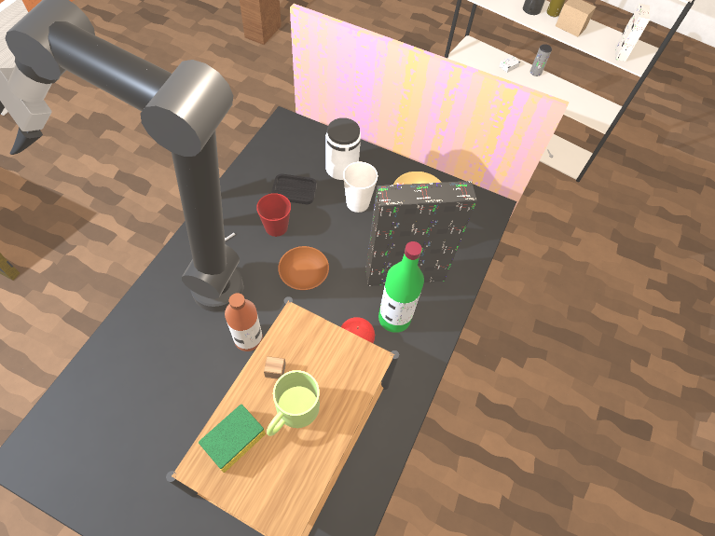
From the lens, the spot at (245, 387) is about 1.0m away.
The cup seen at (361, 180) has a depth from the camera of 1.4m.
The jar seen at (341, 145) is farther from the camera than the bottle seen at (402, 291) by 0.3m.
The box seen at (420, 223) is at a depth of 1.1m.
